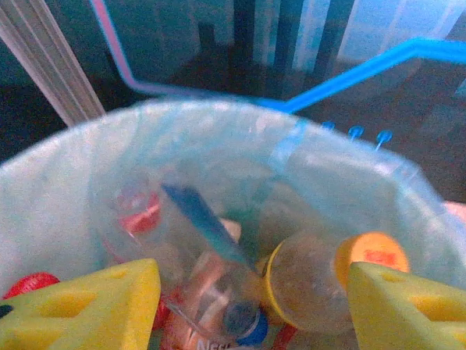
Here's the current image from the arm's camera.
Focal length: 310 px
Along the viewing direction, how far away is the bin seen at [69, 189]?
7.1 inches
In this image, how far are the gripper's fingertips from the orange-capped bottle seen at [311, 283]?
4.1 inches
Along the approach direction, how far is the blue cap seen at [247, 326] past the fingertips?
3.0 inches
